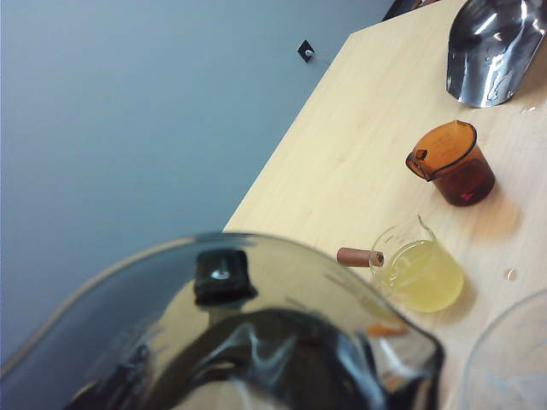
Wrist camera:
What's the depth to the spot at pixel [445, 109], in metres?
I'd say 0.478 m.
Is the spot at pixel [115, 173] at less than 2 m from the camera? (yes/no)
yes
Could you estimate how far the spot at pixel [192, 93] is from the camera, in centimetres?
That's 173.4 cm.
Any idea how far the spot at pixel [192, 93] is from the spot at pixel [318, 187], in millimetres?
The distance is about 1344 mm.
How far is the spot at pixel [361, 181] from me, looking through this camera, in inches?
Looks like 19.7 in.
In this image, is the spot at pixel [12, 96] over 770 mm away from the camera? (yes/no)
yes
